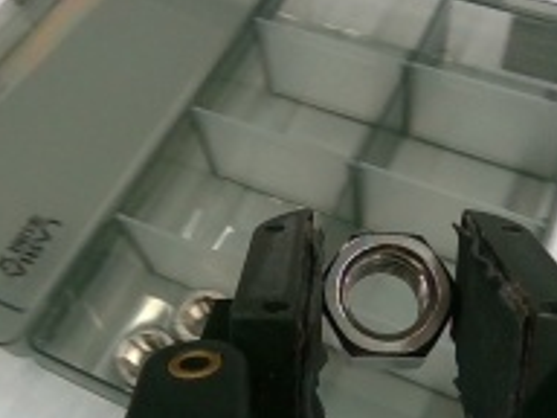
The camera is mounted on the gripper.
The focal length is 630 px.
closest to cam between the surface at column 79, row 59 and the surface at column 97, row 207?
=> the surface at column 97, row 207
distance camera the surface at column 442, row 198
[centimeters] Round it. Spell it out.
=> twenty centimetres
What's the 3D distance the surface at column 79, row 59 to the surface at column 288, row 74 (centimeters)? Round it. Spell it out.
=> ten centimetres
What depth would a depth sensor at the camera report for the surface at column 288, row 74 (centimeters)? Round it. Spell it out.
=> twenty-seven centimetres
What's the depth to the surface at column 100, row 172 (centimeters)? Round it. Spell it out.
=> twenty-seven centimetres
